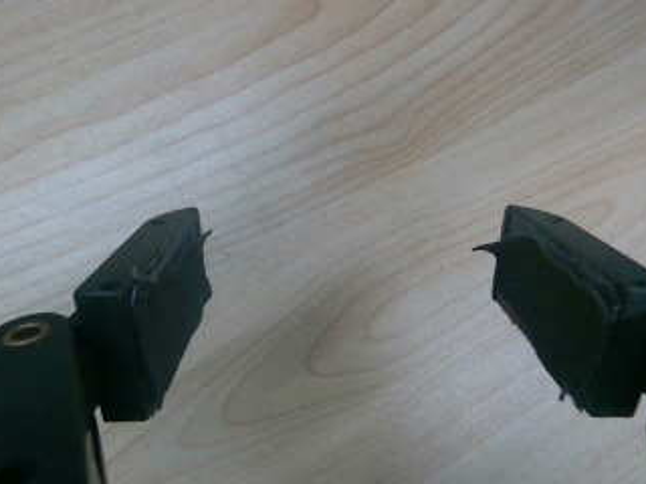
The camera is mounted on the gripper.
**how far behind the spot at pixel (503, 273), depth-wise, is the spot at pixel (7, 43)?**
Around 2.4 inches, I think.

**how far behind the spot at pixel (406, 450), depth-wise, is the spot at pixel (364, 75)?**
Around 1.2 inches, I think.

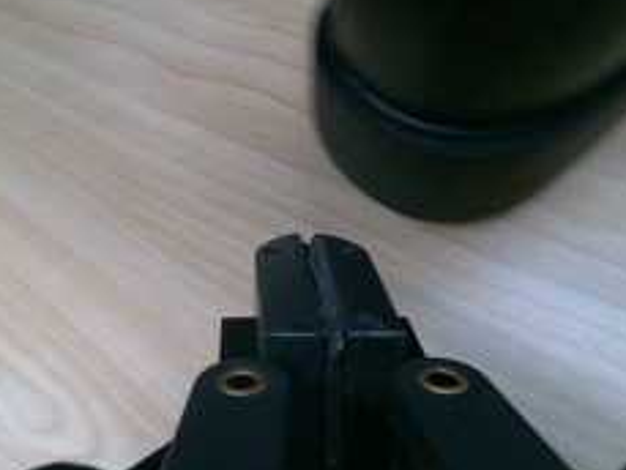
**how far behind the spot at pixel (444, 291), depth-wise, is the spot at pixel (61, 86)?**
Around 1.6 inches, I think.

